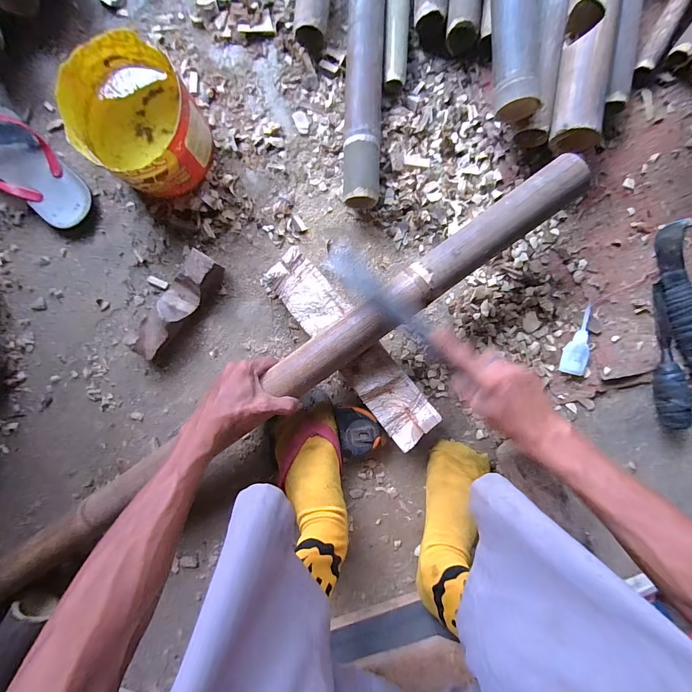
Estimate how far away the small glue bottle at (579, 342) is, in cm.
50.2
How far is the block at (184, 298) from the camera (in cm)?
48.9
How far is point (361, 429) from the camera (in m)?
0.481
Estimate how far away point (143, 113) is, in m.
0.407
